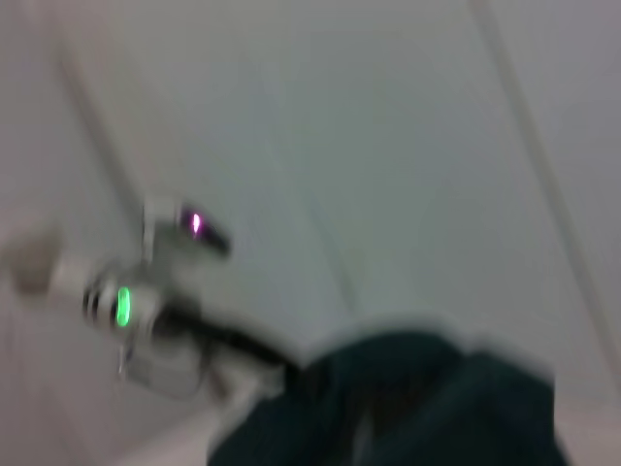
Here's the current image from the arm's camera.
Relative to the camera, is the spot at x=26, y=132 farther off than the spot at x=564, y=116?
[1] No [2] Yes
[2] Yes
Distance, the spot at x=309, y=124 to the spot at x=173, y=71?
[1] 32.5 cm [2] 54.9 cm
[1] 32.5 cm
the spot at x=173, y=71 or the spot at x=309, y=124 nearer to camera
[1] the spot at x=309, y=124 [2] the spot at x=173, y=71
[1] the spot at x=309, y=124
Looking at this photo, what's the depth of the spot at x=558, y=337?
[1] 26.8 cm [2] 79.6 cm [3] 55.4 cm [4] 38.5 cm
[3] 55.4 cm
